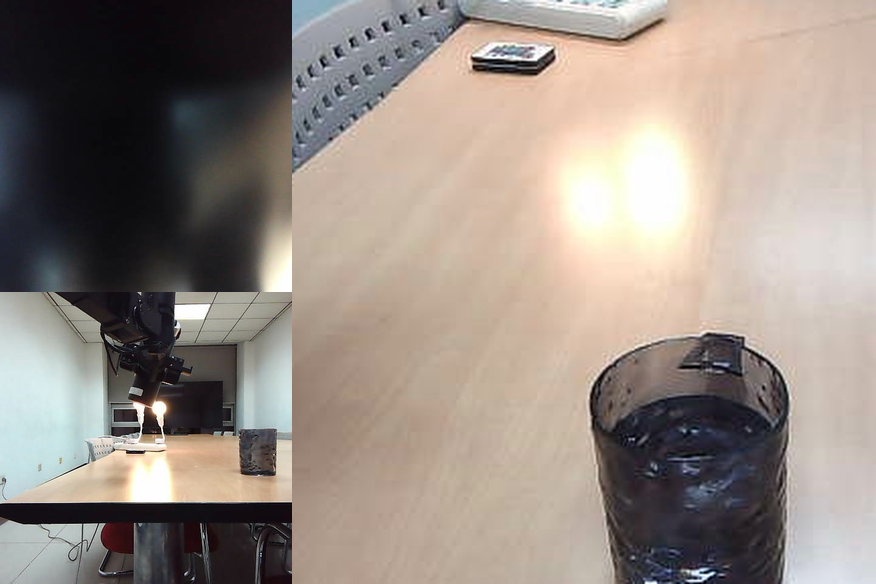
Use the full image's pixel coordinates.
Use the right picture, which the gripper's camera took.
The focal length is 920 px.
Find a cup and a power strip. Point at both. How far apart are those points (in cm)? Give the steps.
Cup: at (692, 483), depth: about 33.2 cm
Power strip: at (564, 4), depth: about 112.6 cm
Difference across the image: about 42.1 cm
Depth difference = 112.6 - 33.2 = 79.4 cm
Total distance = sqrt(difference across the image^2 + depth difference^2) = sqrt(42.1^2 + 79.4^2) = 89.9 cm
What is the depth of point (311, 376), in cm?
56.0
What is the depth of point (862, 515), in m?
0.423
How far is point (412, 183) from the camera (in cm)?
79.5
